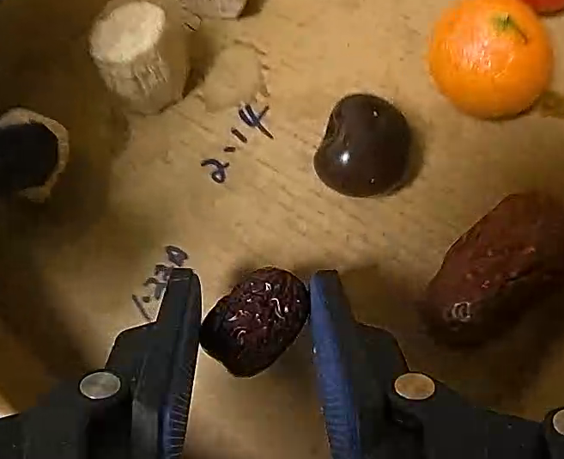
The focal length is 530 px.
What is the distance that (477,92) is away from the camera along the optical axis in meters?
0.129

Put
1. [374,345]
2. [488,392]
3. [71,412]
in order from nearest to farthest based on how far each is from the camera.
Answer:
[71,412], [374,345], [488,392]

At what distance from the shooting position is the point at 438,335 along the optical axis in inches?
4.85

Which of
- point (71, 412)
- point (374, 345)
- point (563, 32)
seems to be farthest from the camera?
point (563, 32)

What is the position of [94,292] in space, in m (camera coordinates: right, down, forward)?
(-0.057, 0.021, 0.154)

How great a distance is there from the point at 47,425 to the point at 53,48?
159 millimetres

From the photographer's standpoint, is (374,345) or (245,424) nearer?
(374,345)

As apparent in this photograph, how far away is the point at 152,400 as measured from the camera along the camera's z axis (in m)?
0.080

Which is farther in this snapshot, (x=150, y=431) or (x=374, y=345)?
(x=374, y=345)

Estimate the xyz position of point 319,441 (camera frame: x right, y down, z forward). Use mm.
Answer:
(10, 56, 131)

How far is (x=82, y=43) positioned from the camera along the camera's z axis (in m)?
0.185

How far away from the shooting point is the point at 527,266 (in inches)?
4.37

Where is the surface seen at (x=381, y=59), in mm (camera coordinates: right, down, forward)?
(32, -52, 156)

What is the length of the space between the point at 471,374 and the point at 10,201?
15.8 cm

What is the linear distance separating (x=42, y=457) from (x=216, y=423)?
7.9 cm

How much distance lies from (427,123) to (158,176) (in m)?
0.083

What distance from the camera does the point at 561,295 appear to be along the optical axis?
0.416 ft

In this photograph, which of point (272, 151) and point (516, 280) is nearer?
point (516, 280)

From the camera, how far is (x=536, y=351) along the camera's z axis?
124mm

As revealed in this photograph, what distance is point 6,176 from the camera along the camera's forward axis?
0.123 m

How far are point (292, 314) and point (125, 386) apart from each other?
0.048 m

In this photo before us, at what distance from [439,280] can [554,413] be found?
0.053 metres

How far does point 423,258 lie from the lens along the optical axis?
138 mm
